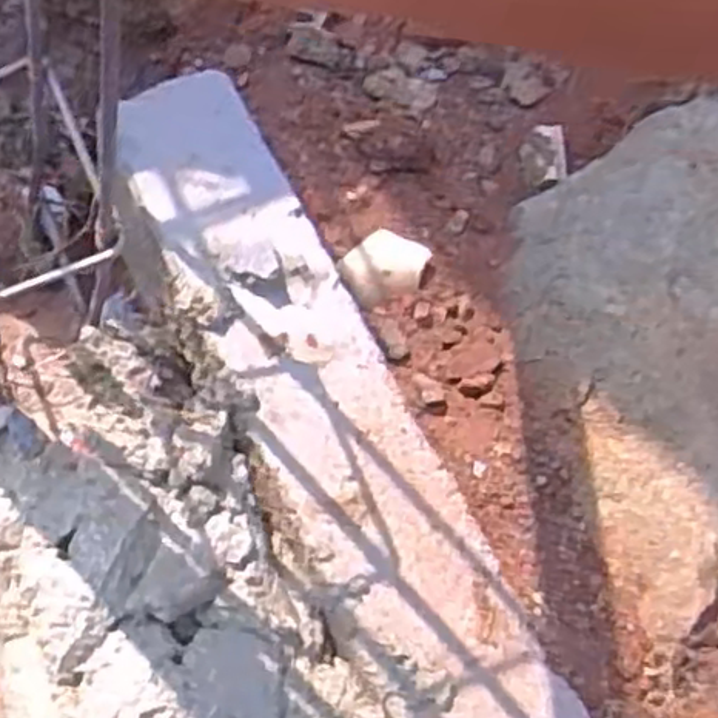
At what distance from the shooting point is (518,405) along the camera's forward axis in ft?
1.623

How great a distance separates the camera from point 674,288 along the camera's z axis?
1.673ft

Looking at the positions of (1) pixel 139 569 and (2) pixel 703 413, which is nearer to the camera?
(1) pixel 139 569

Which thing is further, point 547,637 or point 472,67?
point 472,67

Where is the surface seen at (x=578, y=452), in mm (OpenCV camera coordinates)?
(102, 44, 486)

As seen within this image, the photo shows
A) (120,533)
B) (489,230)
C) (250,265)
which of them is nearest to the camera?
(120,533)

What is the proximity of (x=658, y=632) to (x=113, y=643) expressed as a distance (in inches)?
9.16

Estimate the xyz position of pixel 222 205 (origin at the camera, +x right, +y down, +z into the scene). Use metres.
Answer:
(-0.067, -0.076, 0.492)

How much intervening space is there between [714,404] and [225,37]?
13.06 inches

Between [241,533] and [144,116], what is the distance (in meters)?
0.223

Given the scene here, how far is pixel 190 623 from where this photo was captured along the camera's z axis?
0.423m

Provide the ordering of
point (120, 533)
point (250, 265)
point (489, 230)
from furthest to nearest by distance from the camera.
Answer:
point (489, 230) → point (250, 265) → point (120, 533)

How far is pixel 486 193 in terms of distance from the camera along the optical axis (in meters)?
0.552

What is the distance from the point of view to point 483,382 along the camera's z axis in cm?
49.7

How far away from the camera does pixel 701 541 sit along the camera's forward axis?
0.457 metres

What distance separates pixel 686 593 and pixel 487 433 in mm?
109

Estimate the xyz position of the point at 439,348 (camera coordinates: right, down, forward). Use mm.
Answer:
(39, -5, 500)

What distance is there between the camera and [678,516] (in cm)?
46.3

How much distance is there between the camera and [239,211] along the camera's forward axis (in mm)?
495

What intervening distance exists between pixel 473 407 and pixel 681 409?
0.311 ft

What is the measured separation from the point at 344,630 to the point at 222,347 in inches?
5.42

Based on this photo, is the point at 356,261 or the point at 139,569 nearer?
the point at 139,569

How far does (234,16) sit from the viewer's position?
1.924ft
